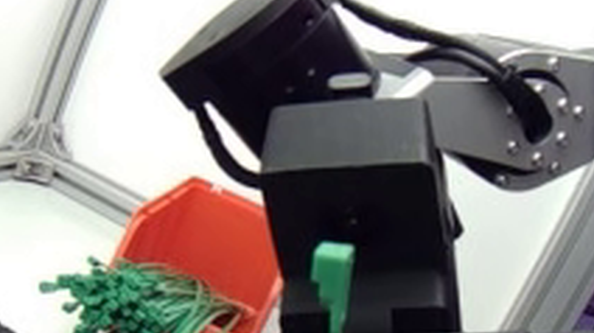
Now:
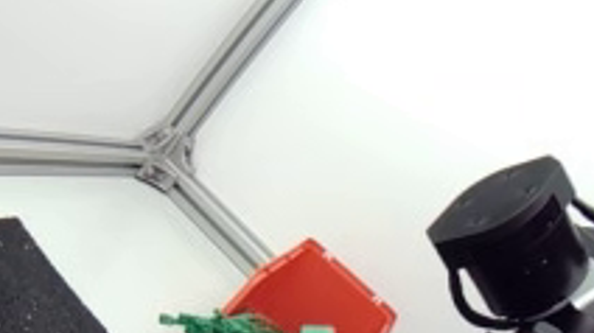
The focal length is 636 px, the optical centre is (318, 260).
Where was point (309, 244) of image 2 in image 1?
[193, 183]
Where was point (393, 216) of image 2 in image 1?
hidden
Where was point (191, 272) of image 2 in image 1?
[88, 250]
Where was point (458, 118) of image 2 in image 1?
hidden
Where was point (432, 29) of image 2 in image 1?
out of view
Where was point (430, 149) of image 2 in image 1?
hidden
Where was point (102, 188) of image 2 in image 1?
out of view
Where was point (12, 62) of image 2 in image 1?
out of view
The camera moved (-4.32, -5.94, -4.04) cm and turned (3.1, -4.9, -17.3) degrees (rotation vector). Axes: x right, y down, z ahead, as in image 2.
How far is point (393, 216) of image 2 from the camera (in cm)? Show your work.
Match in image 1: hidden, so can't triangulate
Depth ≈ 85.5 cm
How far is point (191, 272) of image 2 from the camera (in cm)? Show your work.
Match in image 1: (88, 250)
Lens distortion: too large to triangulate
Depth ≈ 78.1 cm
